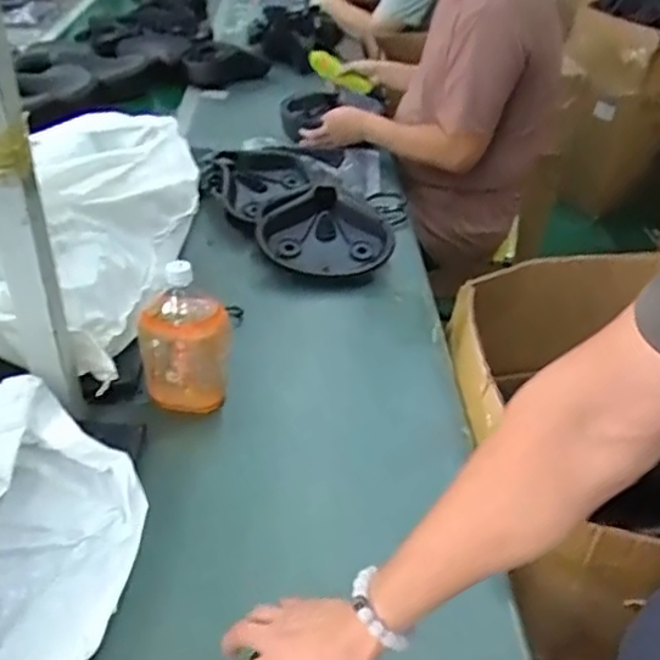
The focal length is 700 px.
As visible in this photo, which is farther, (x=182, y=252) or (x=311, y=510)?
(x=182, y=252)

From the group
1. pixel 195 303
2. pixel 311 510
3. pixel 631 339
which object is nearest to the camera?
pixel 631 339

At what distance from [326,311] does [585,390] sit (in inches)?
29.84

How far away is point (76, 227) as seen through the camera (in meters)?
1.001

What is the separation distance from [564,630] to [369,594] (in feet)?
1.278

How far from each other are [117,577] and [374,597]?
30.2 centimetres

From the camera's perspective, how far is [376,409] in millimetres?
1088

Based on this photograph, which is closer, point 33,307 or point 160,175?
point 33,307

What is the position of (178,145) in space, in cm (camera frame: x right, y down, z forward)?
(-27.7, -33.7, 127.7)

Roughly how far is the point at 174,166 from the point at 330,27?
157.2 cm

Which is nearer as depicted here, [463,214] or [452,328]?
[452,328]

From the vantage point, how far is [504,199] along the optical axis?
1.744 metres

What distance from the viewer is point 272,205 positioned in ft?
4.381

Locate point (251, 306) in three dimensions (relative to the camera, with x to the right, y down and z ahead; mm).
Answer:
(-128, -39, 1137)

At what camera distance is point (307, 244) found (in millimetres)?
1269

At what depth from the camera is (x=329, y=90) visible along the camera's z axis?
6.360 feet

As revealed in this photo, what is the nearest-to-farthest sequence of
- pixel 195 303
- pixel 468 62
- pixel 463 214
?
pixel 195 303 < pixel 468 62 < pixel 463 214

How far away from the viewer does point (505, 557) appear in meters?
0.479

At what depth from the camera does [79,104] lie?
2.294 metres

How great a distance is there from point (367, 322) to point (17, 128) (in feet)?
2.049

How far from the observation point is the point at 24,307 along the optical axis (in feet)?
2.675

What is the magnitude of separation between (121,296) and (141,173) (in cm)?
30.5

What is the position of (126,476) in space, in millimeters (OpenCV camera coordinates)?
(-224, 161, 769)
